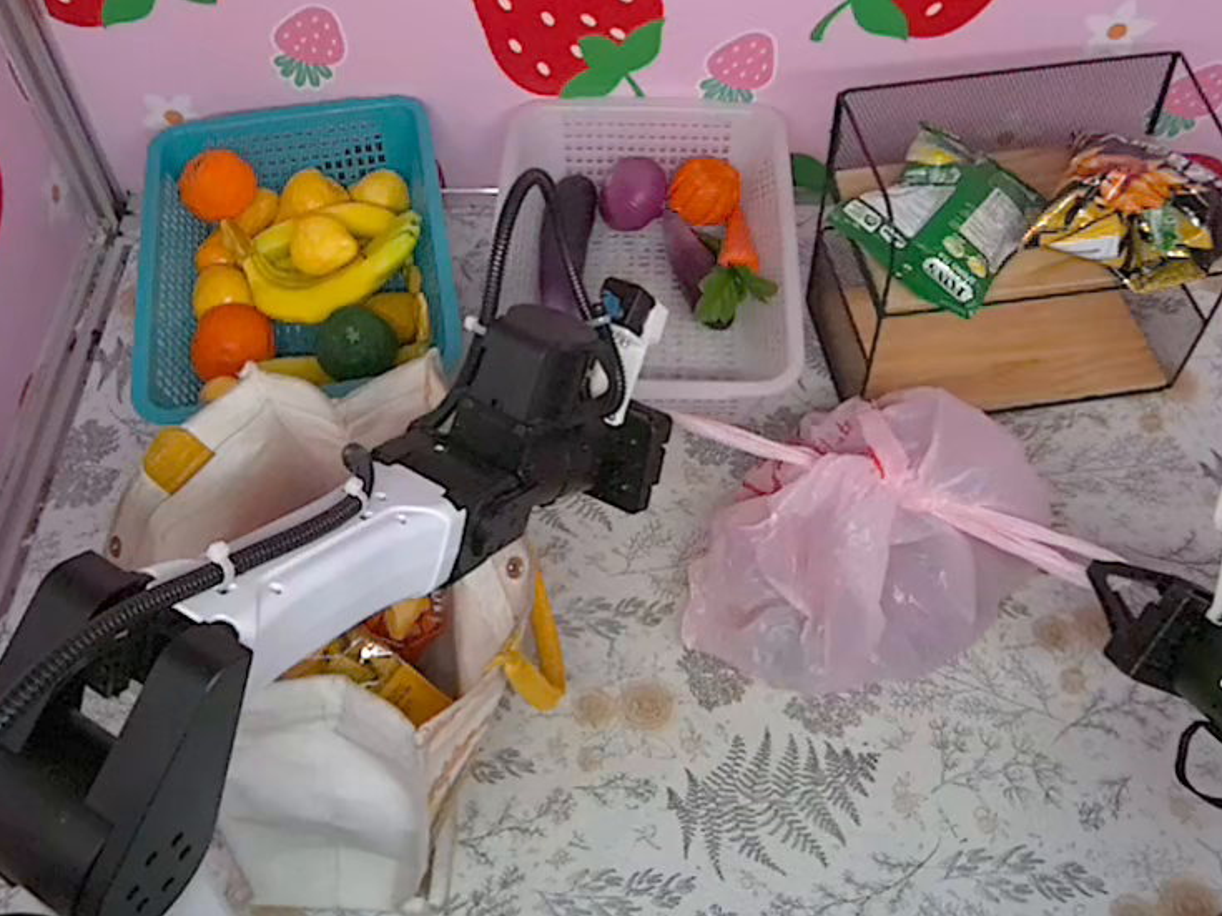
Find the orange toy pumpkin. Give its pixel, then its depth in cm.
(705, 188), 116.3 cm
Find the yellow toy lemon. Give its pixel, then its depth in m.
(321, 245), 1.085 m
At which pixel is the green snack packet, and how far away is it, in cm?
(948, 221), 93.9 cm
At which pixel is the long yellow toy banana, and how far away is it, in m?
(275, 270), 1.117 m
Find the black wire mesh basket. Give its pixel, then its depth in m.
(1041, 235), 0.907 m
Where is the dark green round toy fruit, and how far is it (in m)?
(351, 343), 1.018 m
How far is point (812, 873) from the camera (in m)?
0.830
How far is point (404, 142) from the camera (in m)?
1.180
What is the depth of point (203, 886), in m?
0.566
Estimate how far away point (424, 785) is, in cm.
73.1
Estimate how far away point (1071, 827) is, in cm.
84.9
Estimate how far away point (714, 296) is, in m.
1.086
